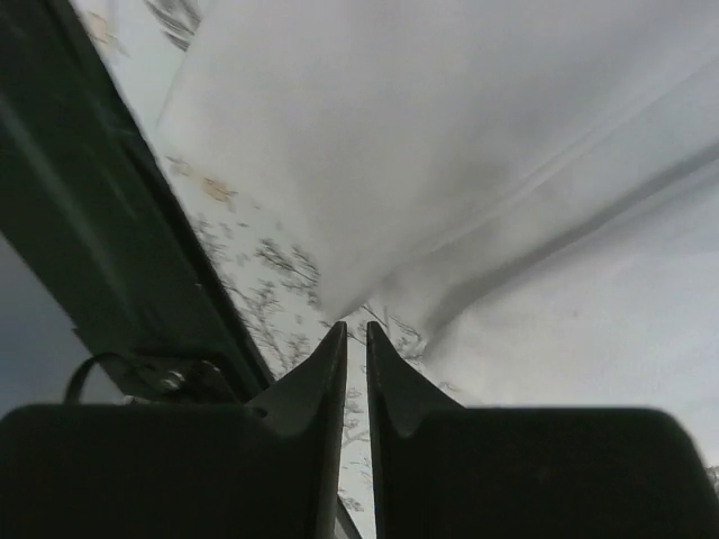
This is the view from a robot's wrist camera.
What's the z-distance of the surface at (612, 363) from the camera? 5.8 in
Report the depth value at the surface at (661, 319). 5.6 in
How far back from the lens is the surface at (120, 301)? 9.6 in
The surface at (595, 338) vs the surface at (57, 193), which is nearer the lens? The surface at (595, 338)
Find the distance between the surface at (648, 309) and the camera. 5.5 in
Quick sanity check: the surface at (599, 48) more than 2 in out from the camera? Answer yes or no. Yes
